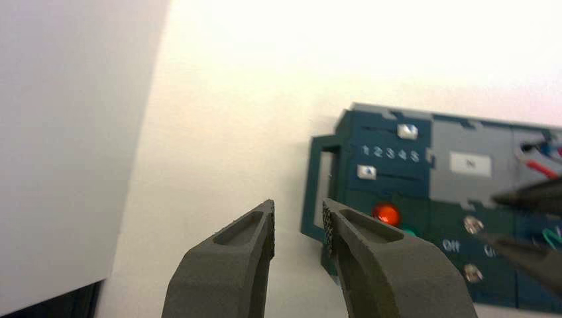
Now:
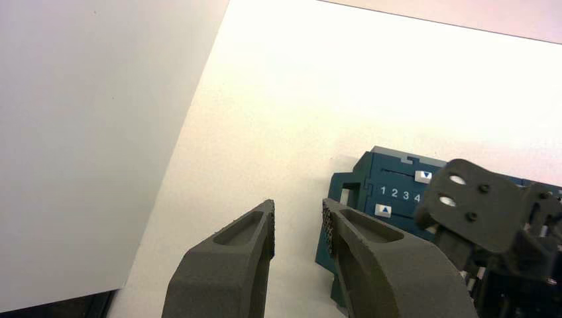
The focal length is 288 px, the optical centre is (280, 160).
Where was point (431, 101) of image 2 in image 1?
[414, 45]
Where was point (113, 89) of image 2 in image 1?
[45, 68]
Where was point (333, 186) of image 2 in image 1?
[312, 151]
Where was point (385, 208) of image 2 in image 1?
[368, 169]
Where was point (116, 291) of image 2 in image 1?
[102, 281]
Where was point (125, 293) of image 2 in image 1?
[112, 282]
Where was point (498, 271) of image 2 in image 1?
moved
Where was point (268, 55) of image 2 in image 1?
[231, 11]
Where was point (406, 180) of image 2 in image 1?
[389, 137]
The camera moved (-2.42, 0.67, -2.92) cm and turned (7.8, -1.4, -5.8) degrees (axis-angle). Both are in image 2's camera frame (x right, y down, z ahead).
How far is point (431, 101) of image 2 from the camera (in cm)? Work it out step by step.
Same point in image 1: (414, 45)
Lens distortion: small
Corrected for the turn = (414, 45) rotated by (-7.8, 1.4, 5.8) degrees = (426, 101)
Parallax in x = 426 - 431 = -5 px, too small to triangulate
Depth by eye ≈ 51.6 cm
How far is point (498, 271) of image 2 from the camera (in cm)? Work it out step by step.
Same point in image 1: it moved, so can't triangulate
Depth by eye ≈ 19.4 cm
